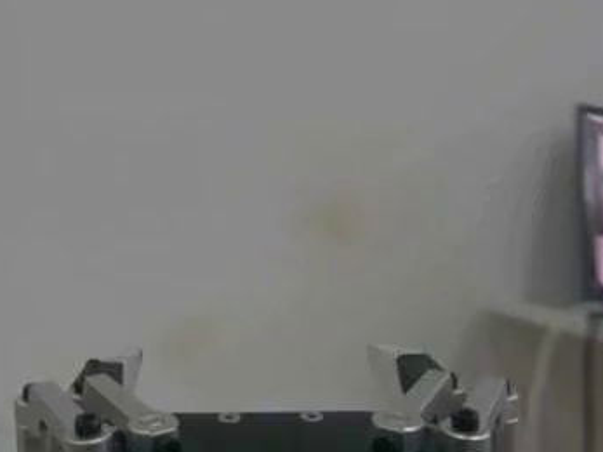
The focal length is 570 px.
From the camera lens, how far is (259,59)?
2.363 ft

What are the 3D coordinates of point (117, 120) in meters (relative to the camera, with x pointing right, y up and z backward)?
(-0.227, 0.129, -0.682)

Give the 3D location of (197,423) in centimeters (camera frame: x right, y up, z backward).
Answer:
(-3.1, -5.8, -16.6)

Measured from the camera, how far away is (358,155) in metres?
0.737

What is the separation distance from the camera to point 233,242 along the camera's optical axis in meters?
0.702

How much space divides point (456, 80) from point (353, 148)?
0.537 feet

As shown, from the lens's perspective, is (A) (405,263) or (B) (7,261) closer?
(B) (7,261)

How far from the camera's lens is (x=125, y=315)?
676 mm

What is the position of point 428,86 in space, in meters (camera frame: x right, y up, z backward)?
(0.160, 0.179, -0.760)

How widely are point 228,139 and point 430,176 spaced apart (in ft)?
0.852

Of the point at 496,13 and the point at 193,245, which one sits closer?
the point at 193,245

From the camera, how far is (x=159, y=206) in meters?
0.687

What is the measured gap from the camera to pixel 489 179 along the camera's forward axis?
0.767m

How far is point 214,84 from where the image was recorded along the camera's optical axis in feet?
2.321

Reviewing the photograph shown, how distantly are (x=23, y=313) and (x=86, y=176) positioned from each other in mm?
183

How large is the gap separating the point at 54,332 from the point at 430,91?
0.559 m

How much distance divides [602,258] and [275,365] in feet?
1.294

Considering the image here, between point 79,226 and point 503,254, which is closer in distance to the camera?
point 79,226

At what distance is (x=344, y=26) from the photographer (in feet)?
2.442

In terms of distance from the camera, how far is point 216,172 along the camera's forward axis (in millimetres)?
702

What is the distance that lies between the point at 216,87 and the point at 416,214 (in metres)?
0.297
